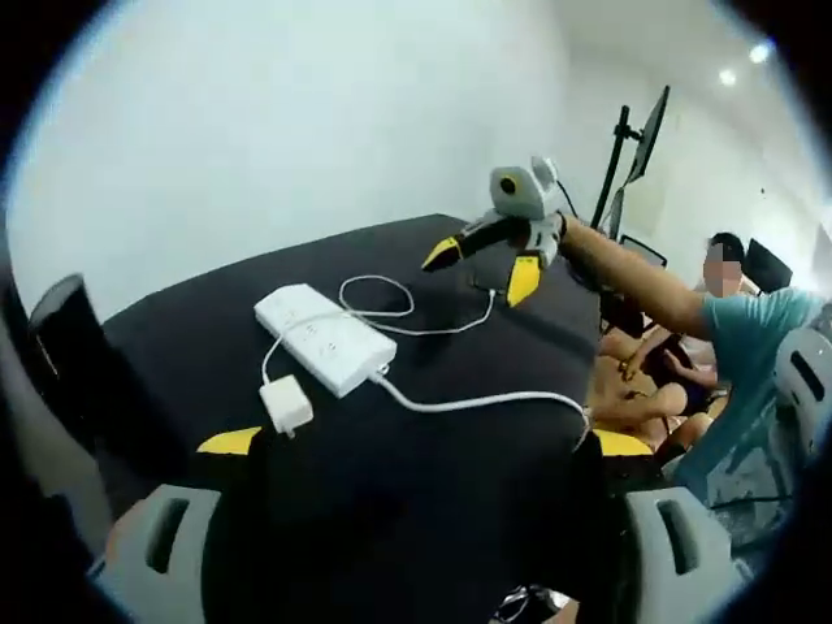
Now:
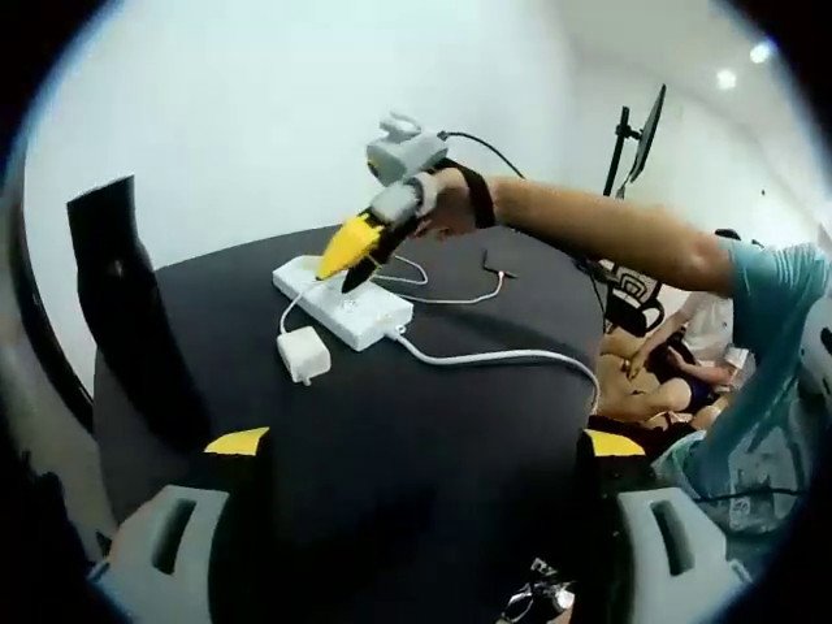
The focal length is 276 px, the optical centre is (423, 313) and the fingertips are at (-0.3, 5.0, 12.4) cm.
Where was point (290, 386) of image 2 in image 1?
[273, 435]
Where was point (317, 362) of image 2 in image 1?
[300, 413]
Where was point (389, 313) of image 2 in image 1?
[371, 356]
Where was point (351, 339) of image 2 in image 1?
[333, 387]
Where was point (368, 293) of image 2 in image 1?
[351, 333]
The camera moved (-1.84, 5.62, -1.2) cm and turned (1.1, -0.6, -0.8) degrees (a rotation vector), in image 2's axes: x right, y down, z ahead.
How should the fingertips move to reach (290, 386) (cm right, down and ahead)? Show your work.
In image 1: (273, 435)
Lens distortion: too large to triangulate
Depth by eye ≈ 24.2 cm
Right of the camera ≈ -13.0 cm
Down from the camera ≈ 7.2 cm
Offset = (right, down, depth) − fingertips = (-13.0, 7.2, 24.2) − (-0.3, 5.0, 12.4) = (-12.7, 2.2, 11.8) cm
Between the fingers? no
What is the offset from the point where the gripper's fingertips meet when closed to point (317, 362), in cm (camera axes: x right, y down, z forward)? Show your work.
In image 1: (300, 413)
Lens distortion: too large to triangulate
Depth by eye ≈ 25.5 cm
Right of the camera ≈ -10.4 cm
Down from the camera ≈ 4.8 cm
Offset = (right, down, depth) − fingertips = (-10.4, 4.8, 25.5) − (-0.3, 5.0, 12.4) = (-10.1, -0.2, 13.1) cm
Between the fingers? no
